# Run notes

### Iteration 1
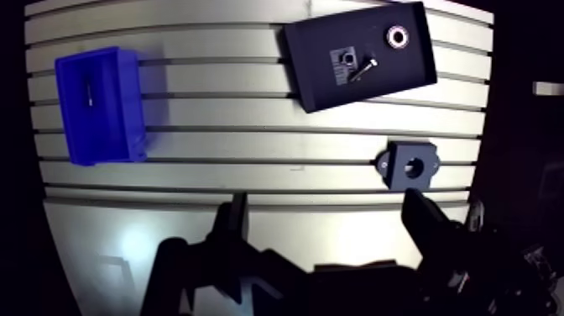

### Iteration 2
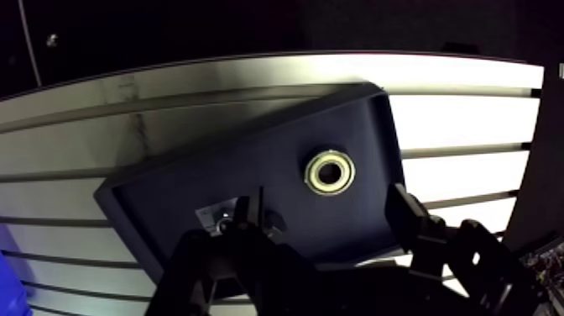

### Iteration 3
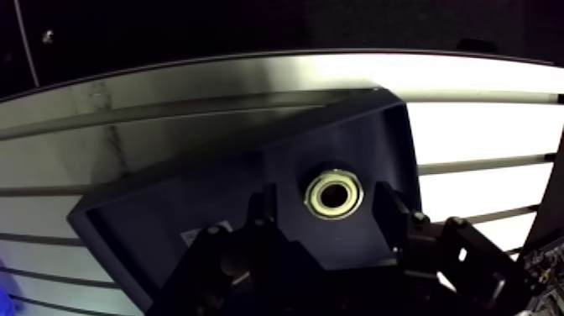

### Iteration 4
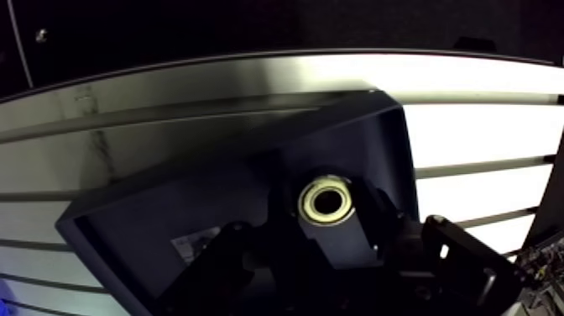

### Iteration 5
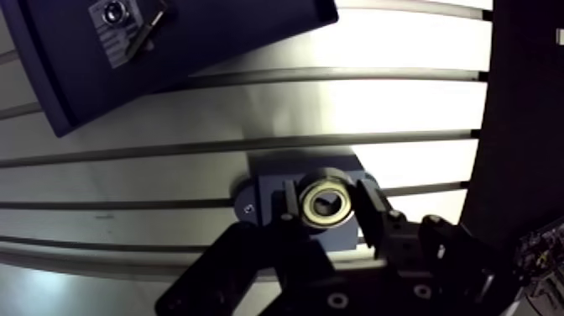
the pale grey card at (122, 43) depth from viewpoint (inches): 8
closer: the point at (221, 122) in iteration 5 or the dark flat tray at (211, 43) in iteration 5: dark flat tray at (211, 43) in iteration 5
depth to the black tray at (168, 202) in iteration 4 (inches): 7
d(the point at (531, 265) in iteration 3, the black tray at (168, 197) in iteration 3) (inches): 88
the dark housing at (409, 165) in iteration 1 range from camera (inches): 20
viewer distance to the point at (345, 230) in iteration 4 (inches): 8
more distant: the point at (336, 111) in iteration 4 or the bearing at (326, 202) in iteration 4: bearing at (326, 202) in iteration 4
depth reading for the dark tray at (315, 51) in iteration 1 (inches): 17
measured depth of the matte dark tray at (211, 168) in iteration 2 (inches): 9
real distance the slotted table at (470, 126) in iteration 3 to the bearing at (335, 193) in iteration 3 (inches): 4
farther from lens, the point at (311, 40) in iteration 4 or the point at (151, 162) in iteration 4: point at (151, 162) in iteration 4
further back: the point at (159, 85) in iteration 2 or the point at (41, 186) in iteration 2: point at (41, 186) in iteration 2
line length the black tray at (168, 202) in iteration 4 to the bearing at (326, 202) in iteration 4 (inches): 4
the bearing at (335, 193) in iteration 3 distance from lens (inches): 7
